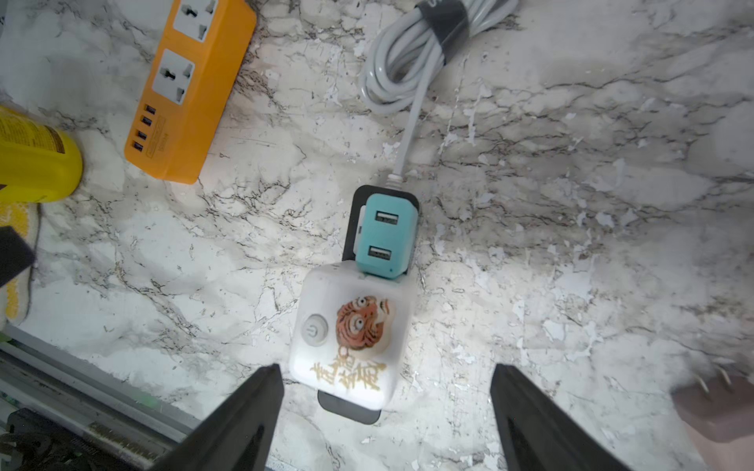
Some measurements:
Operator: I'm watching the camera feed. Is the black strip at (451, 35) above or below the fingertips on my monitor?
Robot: above
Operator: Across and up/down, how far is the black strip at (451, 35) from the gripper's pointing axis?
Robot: right: 0.046 m, up: 0.120 m
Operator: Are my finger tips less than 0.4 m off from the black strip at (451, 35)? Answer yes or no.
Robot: yes
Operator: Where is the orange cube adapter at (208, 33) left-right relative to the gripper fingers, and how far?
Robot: left: 0.139 m
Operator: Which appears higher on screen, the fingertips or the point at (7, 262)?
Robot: the point at (7, 262)
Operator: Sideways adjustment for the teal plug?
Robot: right: 0.006 m
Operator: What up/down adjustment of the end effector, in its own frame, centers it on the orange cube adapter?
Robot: up: 0.128 m
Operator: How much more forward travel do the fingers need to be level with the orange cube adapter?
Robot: 0.191 m
